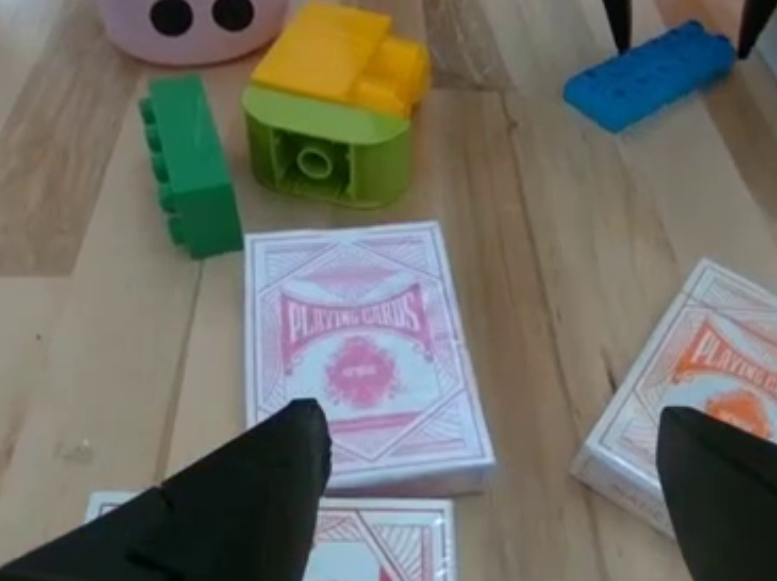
compared to the green block @ 199,203, the yellow block @ 335,58 is more to the right in this shot.
Moving the pink card pack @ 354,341 over to the green block @ 199,203 requires a horizontal shift in the frame to the left.
Toward the yellow block @ 335,58, the green block @ 199,203 must move in the image in this vertical direction: up.
The green block @ 199,203 is the target; the vertical direction the pink card pack needs to travel in the image is up.
